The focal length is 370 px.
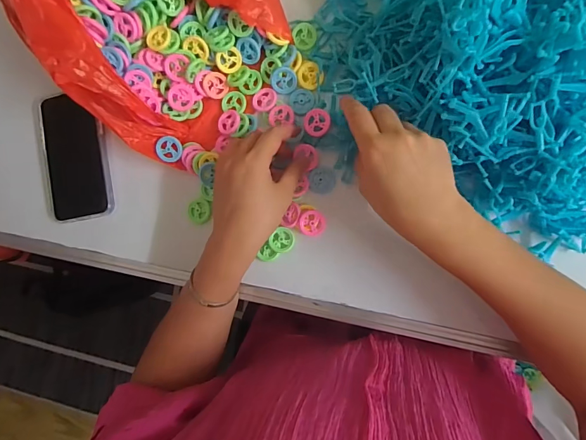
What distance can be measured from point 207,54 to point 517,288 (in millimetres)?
393

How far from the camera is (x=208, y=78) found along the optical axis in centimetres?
42.8

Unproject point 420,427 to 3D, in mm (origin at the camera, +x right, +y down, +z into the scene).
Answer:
(101, 164, 291)

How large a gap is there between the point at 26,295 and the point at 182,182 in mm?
930

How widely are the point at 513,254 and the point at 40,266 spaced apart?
1148 millimetres

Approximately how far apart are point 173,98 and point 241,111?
3.05 inches

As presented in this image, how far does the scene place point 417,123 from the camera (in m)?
0.352

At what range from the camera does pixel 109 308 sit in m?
1.052

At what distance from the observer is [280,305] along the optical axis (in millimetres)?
420

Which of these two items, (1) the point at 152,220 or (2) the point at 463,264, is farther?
(1) the point at 152,220

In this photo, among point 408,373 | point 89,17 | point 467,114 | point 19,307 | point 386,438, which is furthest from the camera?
point 19,307

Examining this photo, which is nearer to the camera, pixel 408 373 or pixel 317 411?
pixel 317 411

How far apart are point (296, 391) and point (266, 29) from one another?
367mm

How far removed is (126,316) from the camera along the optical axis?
3.549 ft

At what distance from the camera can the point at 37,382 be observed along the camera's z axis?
1111 mm

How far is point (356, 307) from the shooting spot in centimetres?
40.4

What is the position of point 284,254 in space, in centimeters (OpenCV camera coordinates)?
(-0.9, 3.9, 41.3)

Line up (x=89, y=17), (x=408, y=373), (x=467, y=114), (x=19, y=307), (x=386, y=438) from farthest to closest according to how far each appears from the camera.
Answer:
(x=19, y=307) > (x=89, y=17) > (x=408, y=373) > (x=467, y=114) > (x=386, y=438)

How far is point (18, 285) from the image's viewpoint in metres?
1.078

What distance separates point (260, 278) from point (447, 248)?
203 mm

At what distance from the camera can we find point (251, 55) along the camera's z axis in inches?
16.68

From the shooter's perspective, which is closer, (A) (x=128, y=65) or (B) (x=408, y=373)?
(B) (x=408, y=373)

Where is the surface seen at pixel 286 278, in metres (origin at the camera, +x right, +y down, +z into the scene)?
(-0.008, 0.066, 0.415)
